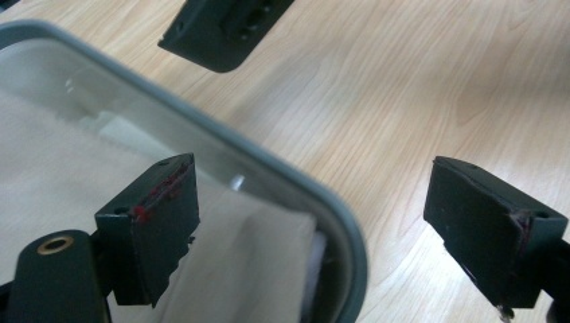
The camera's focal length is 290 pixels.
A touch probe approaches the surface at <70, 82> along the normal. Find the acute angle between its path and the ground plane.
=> about 3°
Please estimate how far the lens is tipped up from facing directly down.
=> about 25°
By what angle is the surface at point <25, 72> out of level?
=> about 86°
